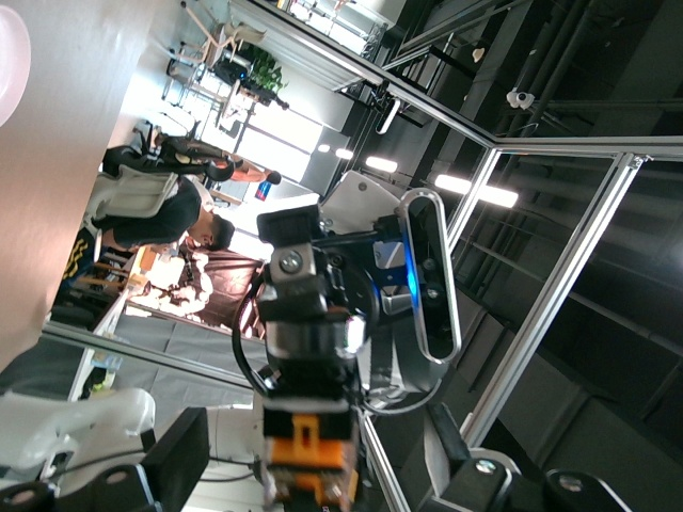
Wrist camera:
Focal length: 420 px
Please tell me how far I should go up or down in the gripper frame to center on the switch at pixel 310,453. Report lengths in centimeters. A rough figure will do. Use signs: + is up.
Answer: -5
